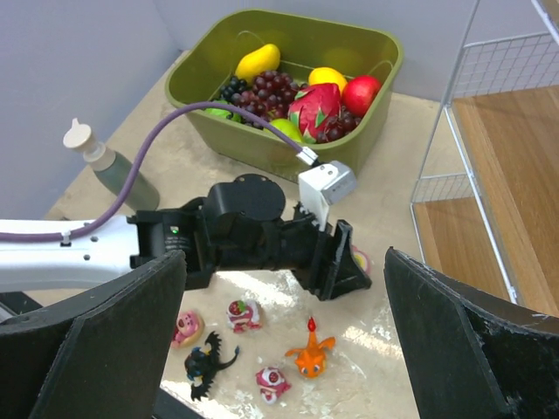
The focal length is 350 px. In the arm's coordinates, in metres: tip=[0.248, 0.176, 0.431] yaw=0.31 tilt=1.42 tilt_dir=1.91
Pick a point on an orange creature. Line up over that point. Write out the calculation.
Orange creature: pixel (311, 360)
Where the gripper would land: (339, 371)
Offset right in the image ~ -0.033 m
Offset up in the image ~ 0.009 m
Image right, in the arm's axes = (cos(yaw), sin(yaw)) = (cos(0.31), sin(0.31)) = (0.952, 0.305)
Image up, in the arm's axes = (-sin(yaw), cos(yaw)) = (-0.305, 0.952)
Move = offset right * image right + offset up * image up = -0.033 * (0.952, 0.305) + 0.009 * (-0.305, 0.952) = (-0.034, -0.001) m
Goal = tip + move = (0.248, 0.176) + (-0.034, -0.001) = (0.214, 0.175) m
Distance to move = sqrt((-0.034)**2 + (-0.001)**2) = 0.034 m
Lined up to begin with (within 0.02 m)? 0.034 >= 0.02, so no
